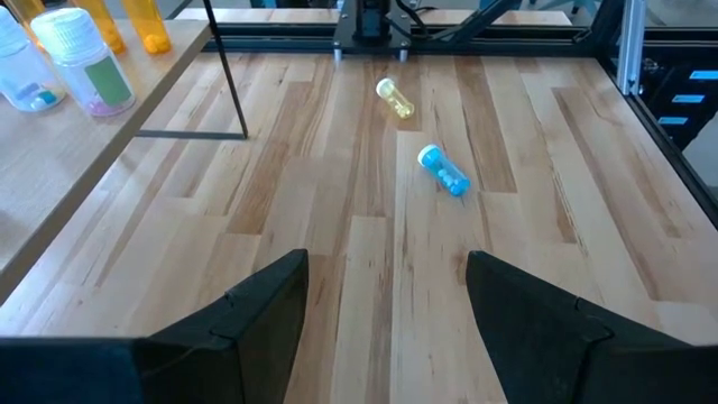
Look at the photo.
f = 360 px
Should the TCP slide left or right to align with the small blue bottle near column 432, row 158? right
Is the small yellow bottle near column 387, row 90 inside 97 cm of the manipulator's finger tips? yes
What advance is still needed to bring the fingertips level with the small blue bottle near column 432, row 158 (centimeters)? 30.5 cm
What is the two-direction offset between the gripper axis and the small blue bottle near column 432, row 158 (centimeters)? right by 6.8 cm; down by 3.5 cm
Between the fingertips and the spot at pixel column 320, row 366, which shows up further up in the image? the fingertips
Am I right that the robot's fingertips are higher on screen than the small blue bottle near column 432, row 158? no
